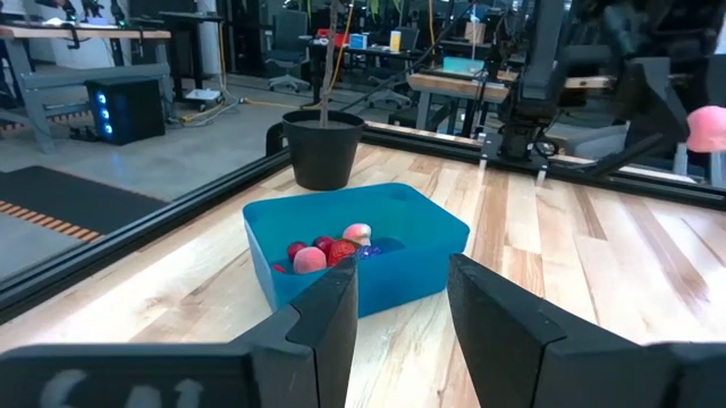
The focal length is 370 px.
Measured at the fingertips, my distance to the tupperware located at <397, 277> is 8.2 inches.
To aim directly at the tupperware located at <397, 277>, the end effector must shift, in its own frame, down.
